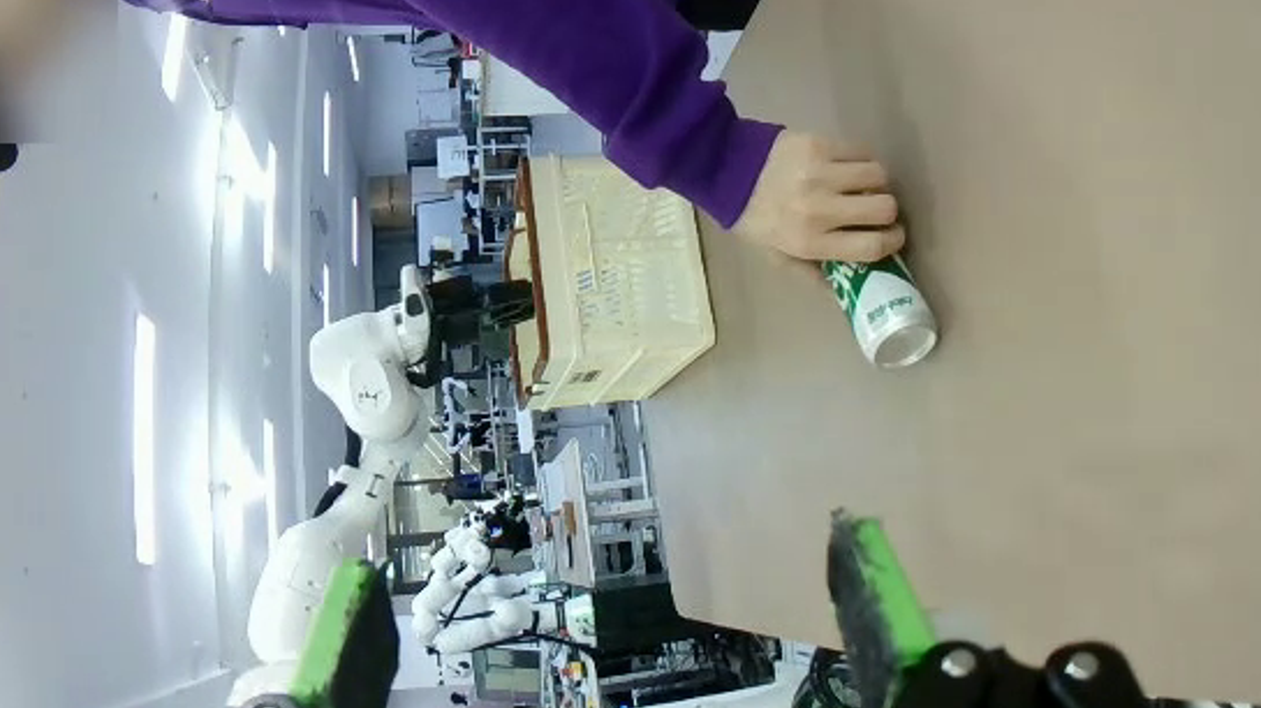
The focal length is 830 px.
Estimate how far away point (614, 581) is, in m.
3.398
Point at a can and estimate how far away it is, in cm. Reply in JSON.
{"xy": [894, 329], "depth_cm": 50.6}
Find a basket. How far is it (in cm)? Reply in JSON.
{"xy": [607, 248], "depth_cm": 96.4}
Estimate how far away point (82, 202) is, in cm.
270.3
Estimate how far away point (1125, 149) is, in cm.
33.9
